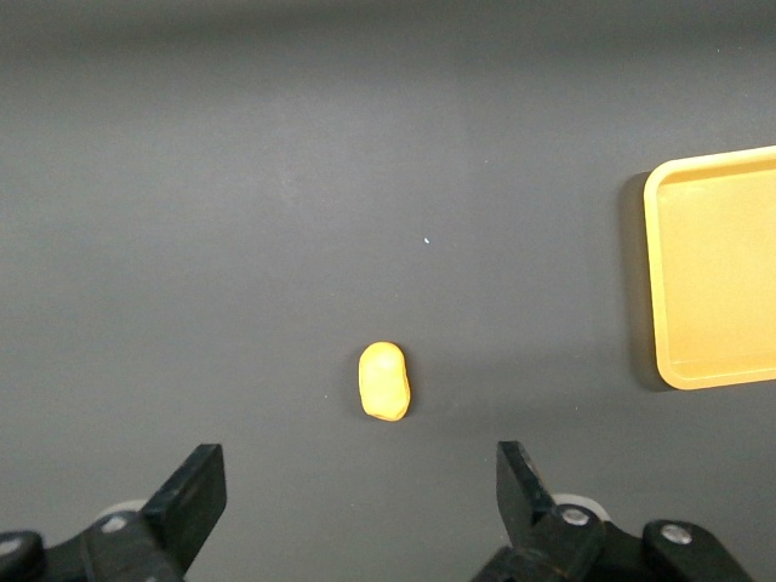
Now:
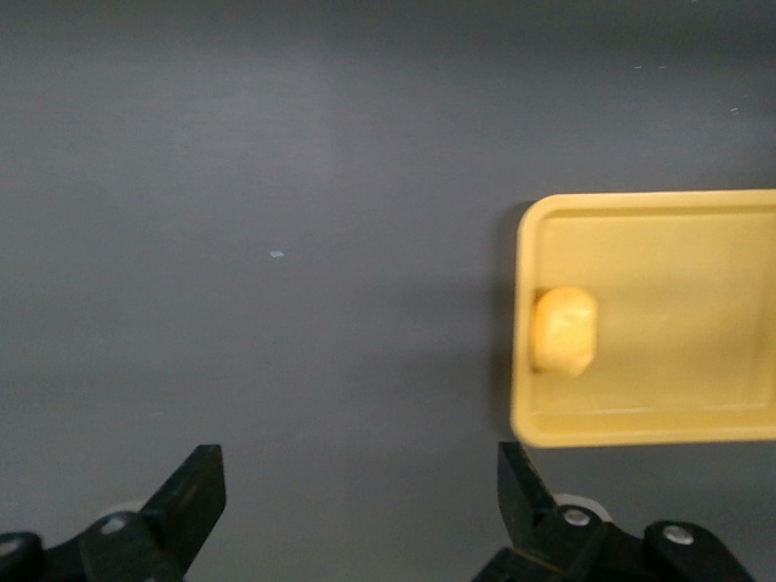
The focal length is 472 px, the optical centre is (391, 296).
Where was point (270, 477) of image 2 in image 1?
[430, 450]
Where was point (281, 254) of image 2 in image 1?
[431, 239]
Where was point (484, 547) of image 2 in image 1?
[636, 507]
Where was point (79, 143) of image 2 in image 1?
[261, 164]
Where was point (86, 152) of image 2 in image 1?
[267, 170]
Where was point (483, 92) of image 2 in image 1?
[594, 88]
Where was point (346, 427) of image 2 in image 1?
[497, 395]
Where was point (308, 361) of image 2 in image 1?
[460, 336]
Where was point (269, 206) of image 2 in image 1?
[421, 201]
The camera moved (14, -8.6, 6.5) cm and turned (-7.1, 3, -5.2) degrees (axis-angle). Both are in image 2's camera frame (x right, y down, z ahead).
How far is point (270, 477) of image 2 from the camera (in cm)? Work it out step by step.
Match in image 1: (430, 450)
Lens distortion: small
Without the rotation = (430, 450) rotated by (7.1, -3, 5.2) degrees = (393, 389)
Parallax in x = 393 - 270 = 123 px
Pixels from centre = 393 - 391 = 2 px
Depth = (focal length * move right - pixels from centre * move ahead) / parallax = (472 * 14 - 2 * 6.5) / 123 = (6608 - 13) / 123 = 6595 / 123 = 53.6 cm
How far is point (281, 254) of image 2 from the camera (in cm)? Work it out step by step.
Match in image 1: (431, 239)
Lens distortion: small
Without the rotation = (431, 239) rotated by (7.1, -3, 5.2) degrees = (415, 182)
Parallax in x = 415 - 281 = 134 px
Pixels from centre = 415 - 391 = 24 px
Depth = (focal length * move right - pixels from centre * move ahead) / parallax = (472 * 14 - 24 * 6.5) / 134 = (6608 - 156) / 134 = 6452 / 134 = 48.1 cm
